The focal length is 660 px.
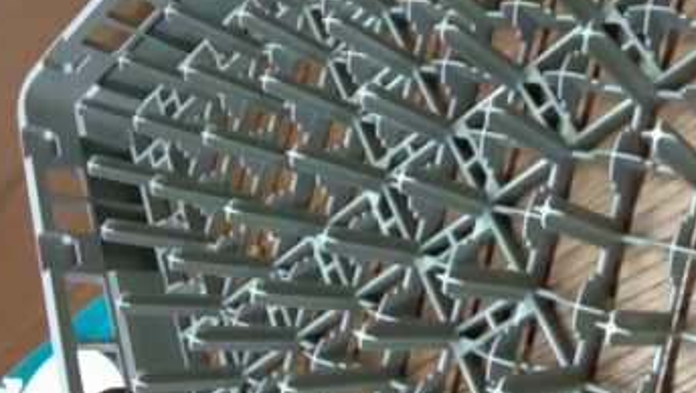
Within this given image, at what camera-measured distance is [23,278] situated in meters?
0.695

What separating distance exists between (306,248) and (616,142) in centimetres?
21.3

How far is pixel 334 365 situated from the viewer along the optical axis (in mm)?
399

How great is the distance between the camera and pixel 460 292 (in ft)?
1.065

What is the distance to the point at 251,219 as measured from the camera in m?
0.386

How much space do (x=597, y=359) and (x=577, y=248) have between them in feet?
0.183

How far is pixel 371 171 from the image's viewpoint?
39.2cm

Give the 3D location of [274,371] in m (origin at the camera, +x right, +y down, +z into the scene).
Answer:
(-0.045, 0.113, 0.439)

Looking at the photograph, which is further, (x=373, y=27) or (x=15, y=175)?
(x=15, y=175)

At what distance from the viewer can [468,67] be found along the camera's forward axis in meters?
0.372

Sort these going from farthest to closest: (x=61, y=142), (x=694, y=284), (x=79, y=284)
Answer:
(x=61, y=142) → (x=79, y=284) → (x=694, y=284)

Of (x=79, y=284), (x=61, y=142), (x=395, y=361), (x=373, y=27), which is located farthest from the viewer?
(x=61, y=142)

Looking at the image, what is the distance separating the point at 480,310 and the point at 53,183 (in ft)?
1.105

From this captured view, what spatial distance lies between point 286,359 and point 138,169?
0.665 feet

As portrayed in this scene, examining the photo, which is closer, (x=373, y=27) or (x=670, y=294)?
(x=670, y=294)

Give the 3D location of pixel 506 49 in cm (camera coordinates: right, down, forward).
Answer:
(9.3, -8.5, 37.2)

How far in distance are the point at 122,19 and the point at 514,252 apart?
0.339m

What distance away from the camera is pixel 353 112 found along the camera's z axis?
427mm

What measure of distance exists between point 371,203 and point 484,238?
0.083m

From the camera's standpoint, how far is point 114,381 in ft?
1.758

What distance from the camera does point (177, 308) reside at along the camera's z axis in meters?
0.471

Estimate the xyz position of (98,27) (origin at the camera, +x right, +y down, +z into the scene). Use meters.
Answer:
(-0.179, -0.124, 0.512)
